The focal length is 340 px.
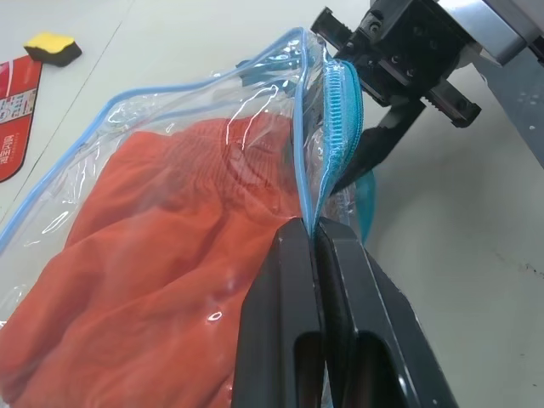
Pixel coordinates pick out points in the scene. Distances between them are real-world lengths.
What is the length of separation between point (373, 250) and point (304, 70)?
0.111 meters

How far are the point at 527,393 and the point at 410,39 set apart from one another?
6.52 inches

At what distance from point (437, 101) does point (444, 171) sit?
0.058m

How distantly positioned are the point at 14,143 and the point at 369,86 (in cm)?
36.9

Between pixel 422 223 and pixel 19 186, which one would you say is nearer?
pixel 422 223

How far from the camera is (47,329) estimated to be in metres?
0.141

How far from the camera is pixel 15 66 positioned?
462 mm

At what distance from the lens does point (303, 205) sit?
0.094m

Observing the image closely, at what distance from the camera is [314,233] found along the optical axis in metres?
0.085

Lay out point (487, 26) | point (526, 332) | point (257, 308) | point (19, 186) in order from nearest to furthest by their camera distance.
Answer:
1. point (257, 308)
2. point (487, 26)
3. point (526, 332)
4. point (19, 186)

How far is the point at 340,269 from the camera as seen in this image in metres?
0.067

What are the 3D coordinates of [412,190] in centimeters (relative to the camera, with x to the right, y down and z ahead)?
(9.0, -0.9, 21.5)

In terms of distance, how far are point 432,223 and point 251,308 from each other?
0.558ft

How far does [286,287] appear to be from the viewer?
63 mm

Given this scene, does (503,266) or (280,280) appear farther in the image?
(503,266)

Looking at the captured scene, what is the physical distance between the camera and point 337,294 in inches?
2.54

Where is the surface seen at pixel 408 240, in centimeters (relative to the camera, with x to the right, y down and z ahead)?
(8.0, 2.1, 19.6)

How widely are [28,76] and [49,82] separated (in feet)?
0.144

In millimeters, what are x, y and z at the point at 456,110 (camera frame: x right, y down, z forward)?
(99, -52, 180)

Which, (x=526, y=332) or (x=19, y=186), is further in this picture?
(x=19, y=186)

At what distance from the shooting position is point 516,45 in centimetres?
11.2

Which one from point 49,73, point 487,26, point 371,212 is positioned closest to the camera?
point 487,26

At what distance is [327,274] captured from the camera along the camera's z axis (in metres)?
0.070
